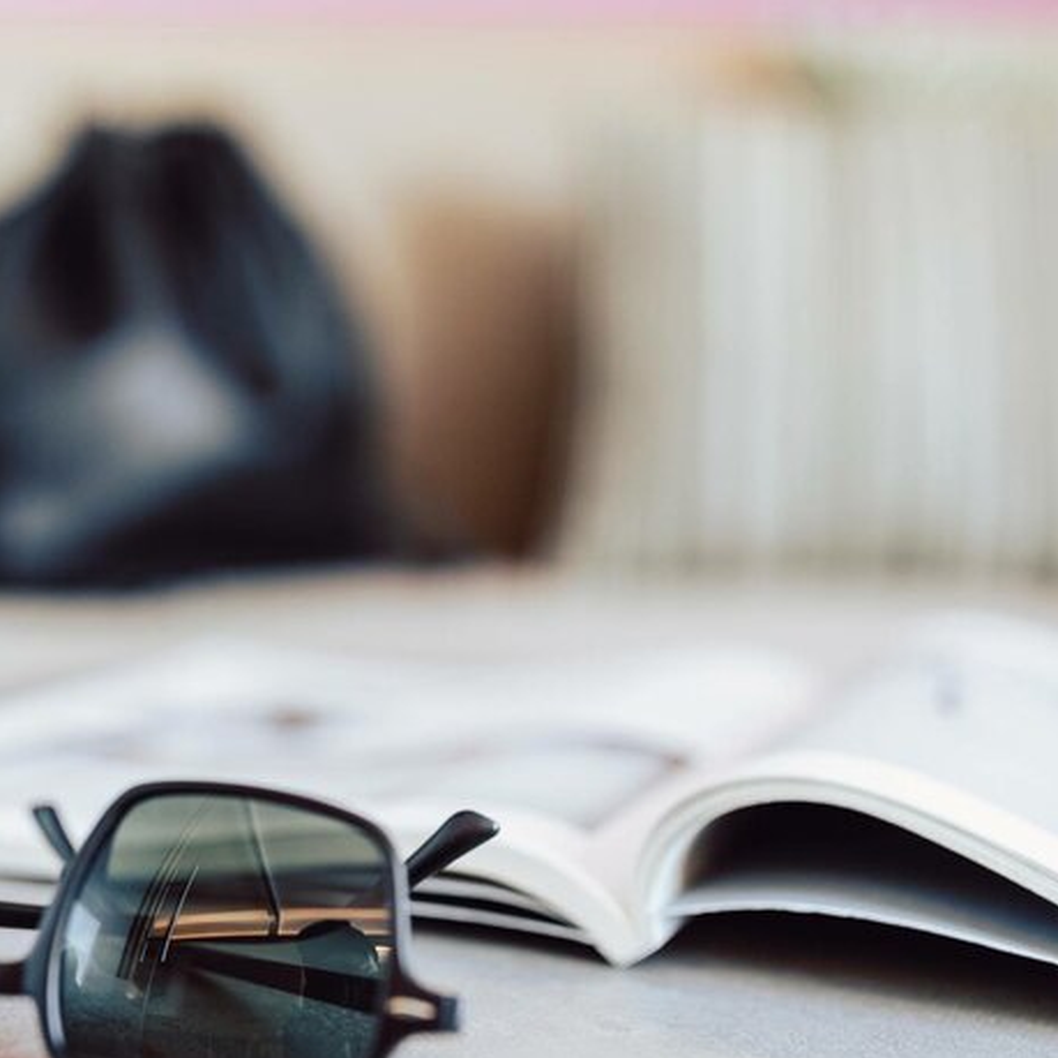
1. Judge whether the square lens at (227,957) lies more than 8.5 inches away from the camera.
Yes
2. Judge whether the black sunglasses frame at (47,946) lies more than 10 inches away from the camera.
Yes
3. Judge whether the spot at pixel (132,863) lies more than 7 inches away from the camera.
Yes
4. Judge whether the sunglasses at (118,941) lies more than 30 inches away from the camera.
No
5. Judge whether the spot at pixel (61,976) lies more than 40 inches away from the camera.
No
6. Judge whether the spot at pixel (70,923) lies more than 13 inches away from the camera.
Yes
